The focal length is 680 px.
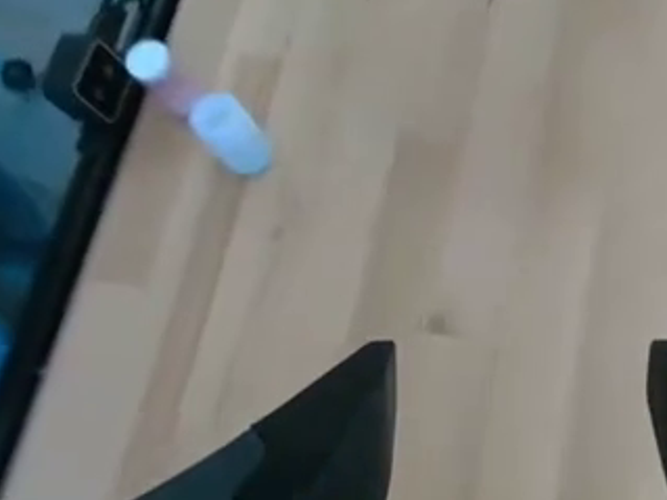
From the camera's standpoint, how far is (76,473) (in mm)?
449

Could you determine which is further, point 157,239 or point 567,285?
point 157,239

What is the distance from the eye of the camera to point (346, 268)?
448 mm

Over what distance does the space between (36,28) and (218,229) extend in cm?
137.7

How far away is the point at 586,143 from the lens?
436 mm

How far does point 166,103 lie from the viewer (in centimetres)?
49.3

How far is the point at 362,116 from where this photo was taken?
1.567 feet

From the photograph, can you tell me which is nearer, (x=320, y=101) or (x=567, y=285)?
(x=567, y=285)

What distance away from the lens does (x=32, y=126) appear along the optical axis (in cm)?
152.2

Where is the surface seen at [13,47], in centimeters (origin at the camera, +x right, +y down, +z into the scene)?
(-68.7, -44.5, 163.2)

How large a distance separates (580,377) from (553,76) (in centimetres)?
20.7

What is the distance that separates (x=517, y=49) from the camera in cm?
46.6

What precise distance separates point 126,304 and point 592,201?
12.27 inches

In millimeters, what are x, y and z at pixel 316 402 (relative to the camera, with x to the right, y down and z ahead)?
(-2, 18, 82)

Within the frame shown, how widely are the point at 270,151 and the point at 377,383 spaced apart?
0.402 m

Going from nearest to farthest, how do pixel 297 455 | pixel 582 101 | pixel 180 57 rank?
1. pixel 297 455
2. pixel 582 101
3. pixel 180 57

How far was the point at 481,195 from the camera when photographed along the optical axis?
44.2 cm

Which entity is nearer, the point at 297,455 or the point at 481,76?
the point at 297,455

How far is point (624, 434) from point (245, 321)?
0.803 ft

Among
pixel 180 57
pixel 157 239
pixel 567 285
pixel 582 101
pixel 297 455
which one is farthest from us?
pixel 180 57

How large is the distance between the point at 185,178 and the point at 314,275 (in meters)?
0.117

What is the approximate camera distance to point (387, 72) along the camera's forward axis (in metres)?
0.483

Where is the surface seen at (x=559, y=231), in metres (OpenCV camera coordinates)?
(0.146, -0.012, 0.423)
